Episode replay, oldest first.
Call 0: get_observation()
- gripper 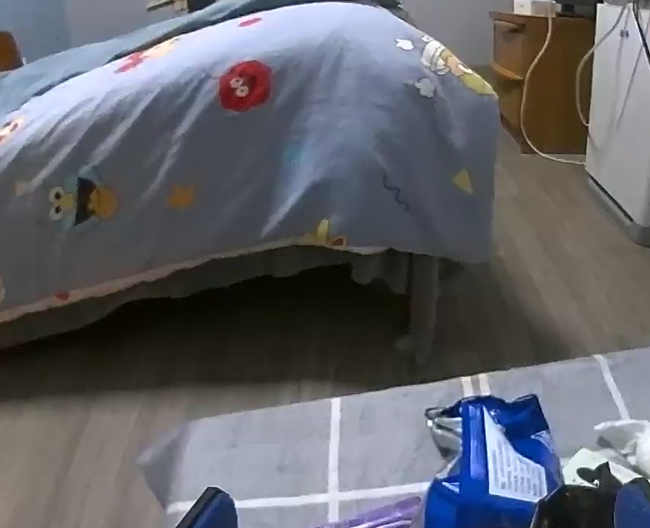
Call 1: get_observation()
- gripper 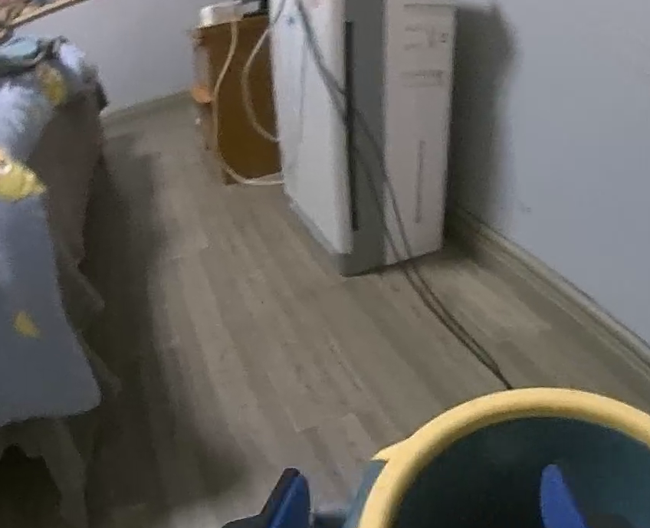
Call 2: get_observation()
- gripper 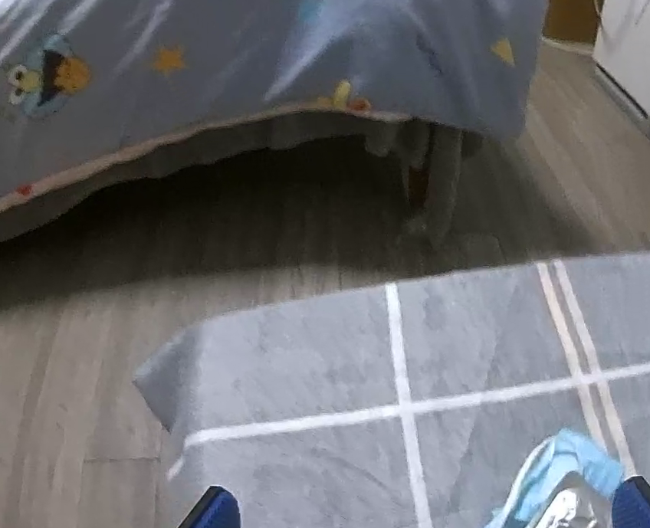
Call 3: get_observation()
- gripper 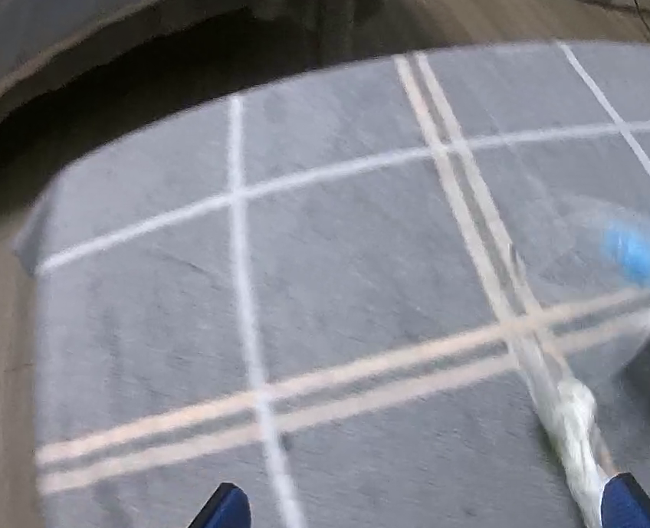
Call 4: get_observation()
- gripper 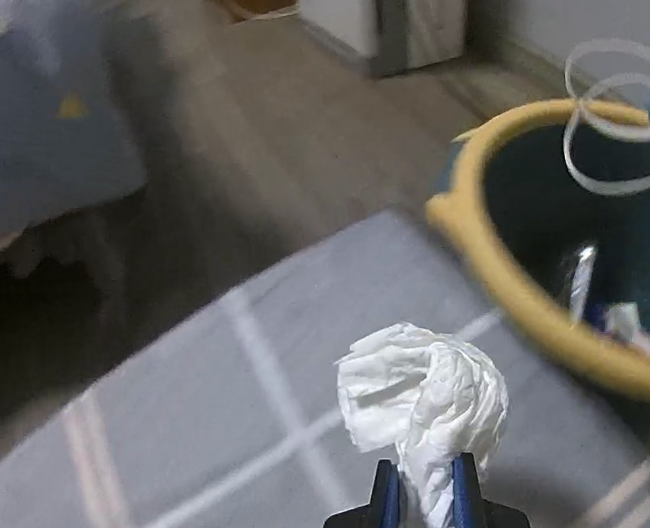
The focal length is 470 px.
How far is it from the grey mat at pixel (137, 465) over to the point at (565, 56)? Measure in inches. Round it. 36 inches or so.
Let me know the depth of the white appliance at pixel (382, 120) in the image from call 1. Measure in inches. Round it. Maybe 32 inches.
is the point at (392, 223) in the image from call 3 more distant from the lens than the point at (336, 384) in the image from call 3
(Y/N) Y.
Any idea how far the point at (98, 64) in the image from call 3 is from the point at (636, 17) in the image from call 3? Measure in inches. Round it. Close to 42 inches.
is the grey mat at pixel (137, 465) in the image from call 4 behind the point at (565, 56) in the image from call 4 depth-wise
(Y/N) N.
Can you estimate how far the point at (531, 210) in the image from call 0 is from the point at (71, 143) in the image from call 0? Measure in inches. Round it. The distance is about 42 inches.
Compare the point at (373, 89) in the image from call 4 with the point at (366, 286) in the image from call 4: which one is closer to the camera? That would be the point at (366, 286) in the image from call 4.
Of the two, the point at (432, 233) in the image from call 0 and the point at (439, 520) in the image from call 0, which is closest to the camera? The point at (439, 520) in the image from call 0.
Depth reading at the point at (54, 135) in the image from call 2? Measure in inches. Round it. I'd say 24 inches.
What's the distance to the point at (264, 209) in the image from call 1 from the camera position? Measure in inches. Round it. Depth: 50 inches.
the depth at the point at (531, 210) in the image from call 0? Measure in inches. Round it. That's 45 inches.
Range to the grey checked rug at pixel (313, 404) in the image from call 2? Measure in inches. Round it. 11 inches, roughly.
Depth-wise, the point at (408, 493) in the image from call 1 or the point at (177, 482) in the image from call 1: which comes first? The point at (408, 493) in the image from call 1 is closest.
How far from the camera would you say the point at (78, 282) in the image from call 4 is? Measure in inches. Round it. That's 27 inches.
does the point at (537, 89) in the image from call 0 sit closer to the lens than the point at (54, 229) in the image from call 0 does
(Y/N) N.
